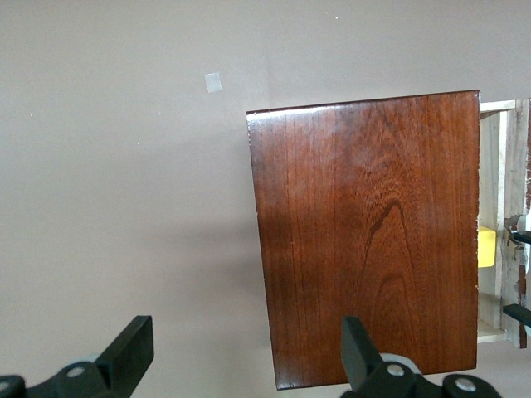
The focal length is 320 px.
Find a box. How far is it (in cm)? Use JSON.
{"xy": [364, 231], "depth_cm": 37.2}
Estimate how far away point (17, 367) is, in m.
0.622
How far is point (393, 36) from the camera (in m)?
0.532
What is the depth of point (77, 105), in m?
0.542
